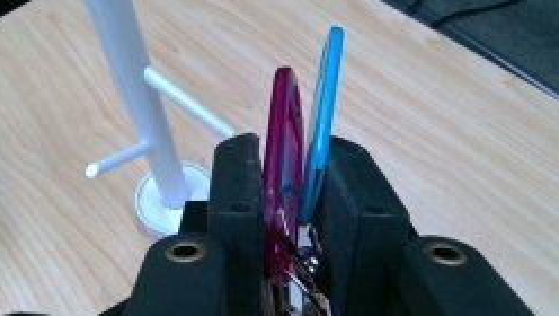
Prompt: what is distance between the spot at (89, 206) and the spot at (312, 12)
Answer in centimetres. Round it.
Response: 27

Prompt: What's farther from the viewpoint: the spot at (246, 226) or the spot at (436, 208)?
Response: spot at (436, 208)

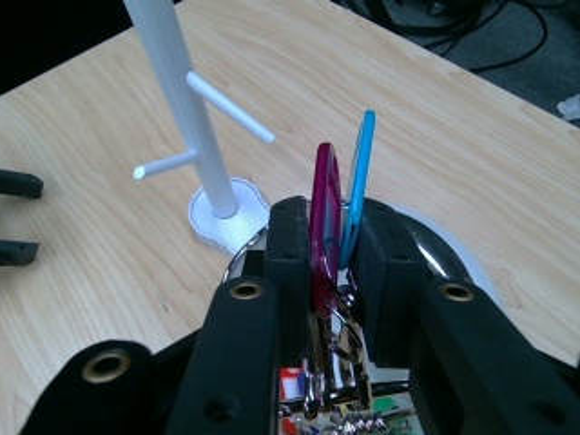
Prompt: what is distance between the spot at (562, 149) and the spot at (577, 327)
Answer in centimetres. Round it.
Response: 15

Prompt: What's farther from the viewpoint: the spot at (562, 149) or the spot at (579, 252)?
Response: spot at (562, 149)

